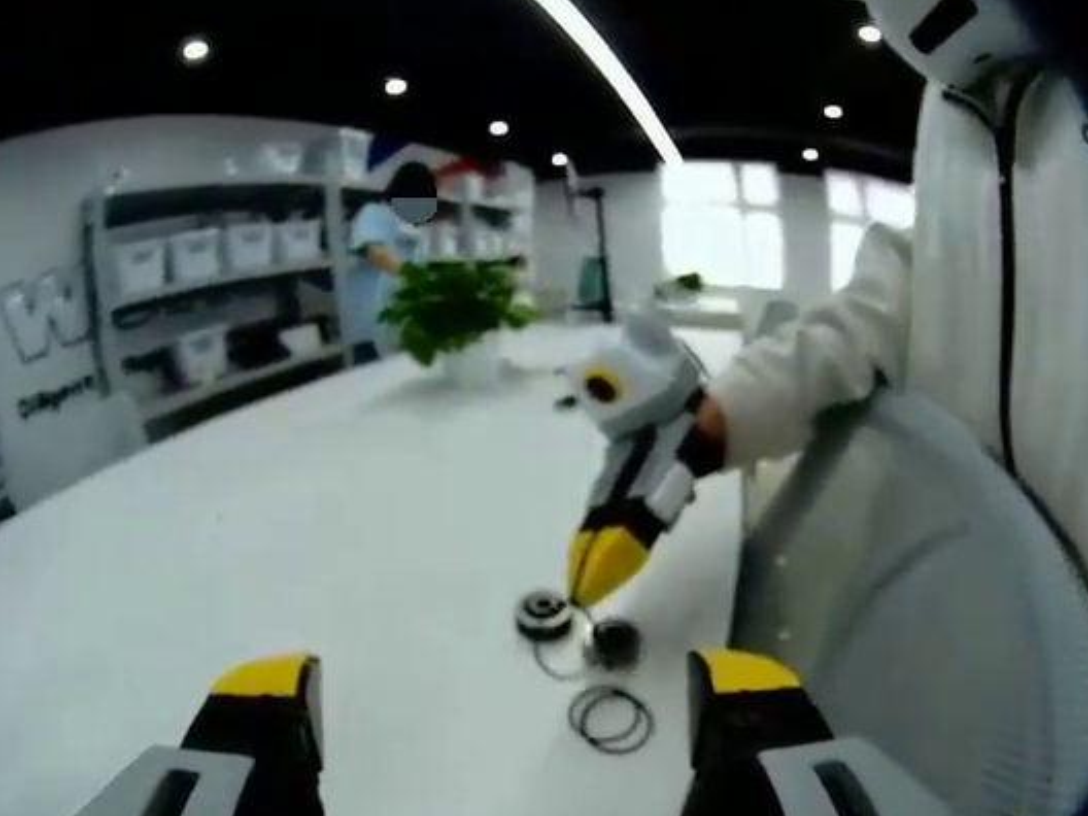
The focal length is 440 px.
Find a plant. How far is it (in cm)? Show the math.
Pixel: (448, 303)
Opposite edges: (391, 325), (512, 276)
Size in pixels = √((512 - 391)² + (325 - 276)²) = 131 px
Physical size ≈ 28.8 cm
Depth = focal length × physical size / size in pixels = 440 × 28.8 / 131 = 96.7 cm
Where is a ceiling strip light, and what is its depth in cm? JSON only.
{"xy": [639, 112], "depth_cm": 277.5}
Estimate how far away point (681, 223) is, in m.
4.148
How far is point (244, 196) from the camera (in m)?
1.899
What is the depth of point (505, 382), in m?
1.026
